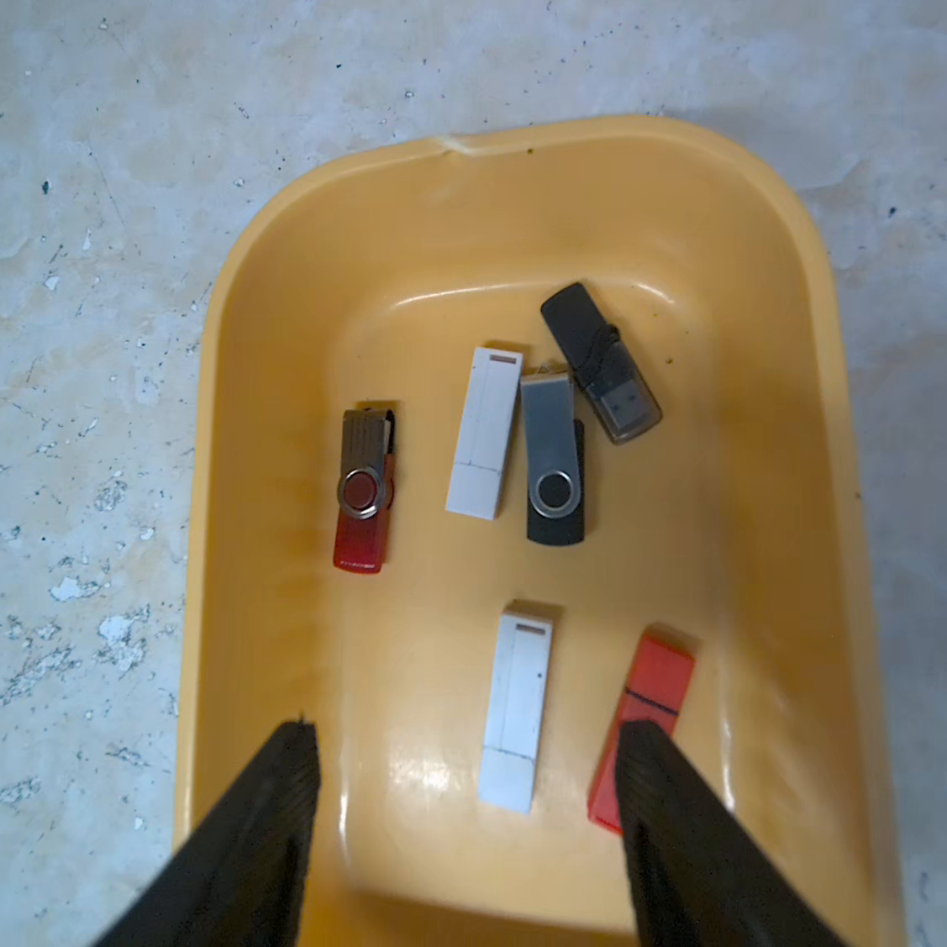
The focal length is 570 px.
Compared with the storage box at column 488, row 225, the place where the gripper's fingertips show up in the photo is lower.
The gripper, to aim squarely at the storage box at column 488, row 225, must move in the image up.
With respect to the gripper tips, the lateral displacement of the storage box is 1.0 centimeters right.
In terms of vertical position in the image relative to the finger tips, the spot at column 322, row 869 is further down.
